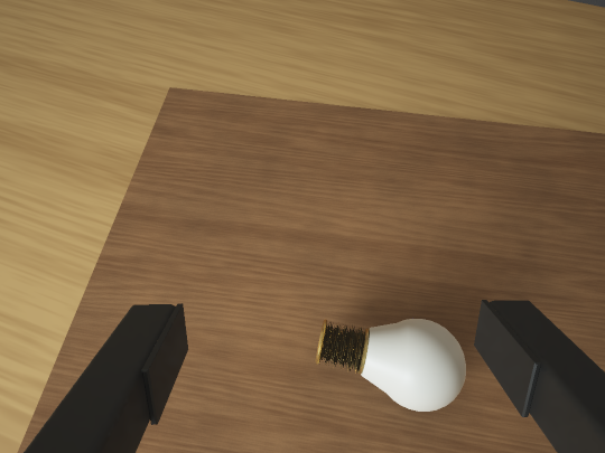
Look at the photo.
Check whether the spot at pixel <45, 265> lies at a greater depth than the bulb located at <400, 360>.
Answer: Yes.
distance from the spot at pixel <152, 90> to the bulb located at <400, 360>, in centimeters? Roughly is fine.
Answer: About 30 cm.
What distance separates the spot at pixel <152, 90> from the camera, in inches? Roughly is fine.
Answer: About 14 in.
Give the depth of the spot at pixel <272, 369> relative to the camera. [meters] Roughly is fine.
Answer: About 0.24 m.
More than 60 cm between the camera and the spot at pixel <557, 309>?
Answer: No.
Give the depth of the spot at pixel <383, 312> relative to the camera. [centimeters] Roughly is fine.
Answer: About 25 cm.
